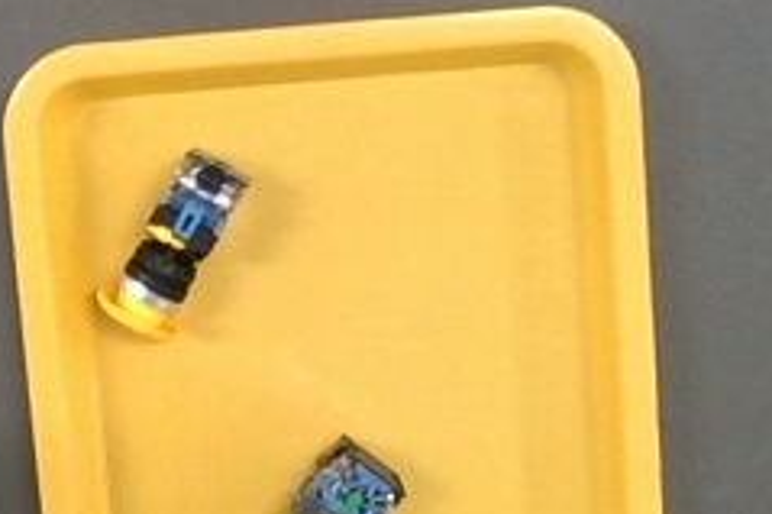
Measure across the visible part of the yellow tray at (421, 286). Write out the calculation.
Actual size ≈ 26.6 cm
Edges: (34, 432), (652, 384)
Apparent size = √((652 − 34)² + (432 − 384)²) = 620 px
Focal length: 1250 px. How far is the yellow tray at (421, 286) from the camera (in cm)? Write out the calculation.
Depth = focal length × actual size / apparent size = 1250 × 26.6 / 620 = 53.6 cm
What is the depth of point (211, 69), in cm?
53.4
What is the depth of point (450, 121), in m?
0.549
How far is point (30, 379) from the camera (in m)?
0.544
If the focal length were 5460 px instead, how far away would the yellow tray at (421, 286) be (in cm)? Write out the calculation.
Depth = focal length × actual size / apparent size = 5460 × 26.6 / 620 = 234.3 cm
